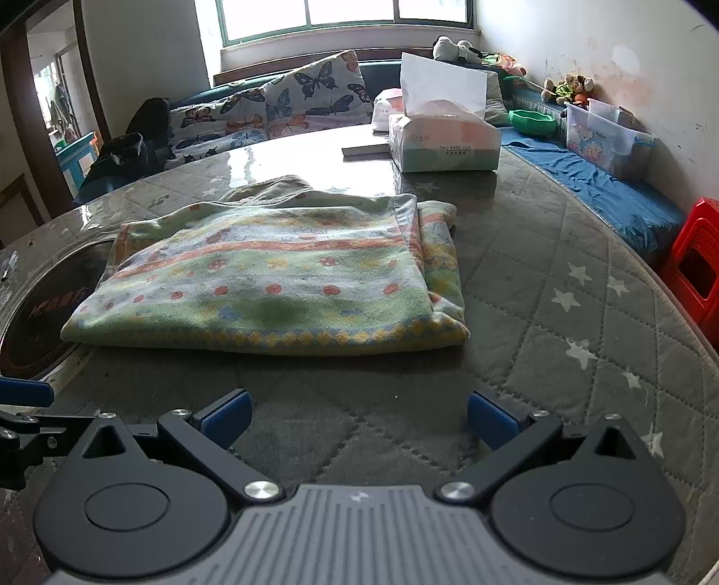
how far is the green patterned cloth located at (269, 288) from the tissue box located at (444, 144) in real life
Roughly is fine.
Approx. 262 mm

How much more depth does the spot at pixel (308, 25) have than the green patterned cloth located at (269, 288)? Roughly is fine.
Approx. 1671 mm

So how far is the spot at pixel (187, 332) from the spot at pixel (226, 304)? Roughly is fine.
Approx. 30 mm

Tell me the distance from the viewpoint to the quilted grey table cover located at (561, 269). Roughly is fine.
Approx. 225 mm

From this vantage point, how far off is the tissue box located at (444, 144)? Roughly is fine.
Approx. 328 mm

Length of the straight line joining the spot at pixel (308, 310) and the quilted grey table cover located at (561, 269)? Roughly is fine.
Approx. 193 mm

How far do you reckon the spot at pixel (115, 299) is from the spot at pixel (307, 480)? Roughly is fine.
Approx. 202 mm

